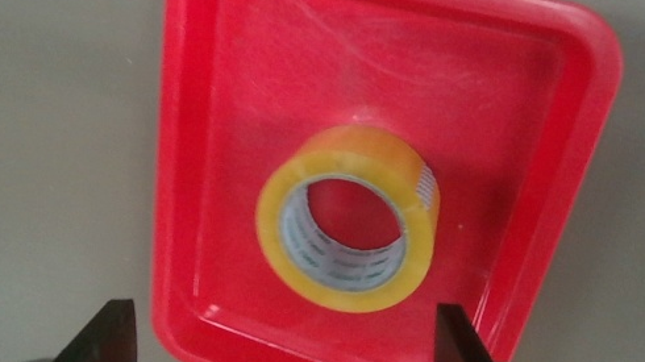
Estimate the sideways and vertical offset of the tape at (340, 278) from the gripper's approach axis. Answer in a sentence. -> Go 0.023 m to the right and 0.057 m down.
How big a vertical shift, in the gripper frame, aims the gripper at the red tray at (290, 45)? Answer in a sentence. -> Offset is 0.094 m up.
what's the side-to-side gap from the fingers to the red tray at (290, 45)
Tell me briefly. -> 0.010 m to the left or so.
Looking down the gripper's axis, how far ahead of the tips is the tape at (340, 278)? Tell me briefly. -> Roughly 0.165 m.
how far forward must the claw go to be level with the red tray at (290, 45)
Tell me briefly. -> Approx. 0.182 m.
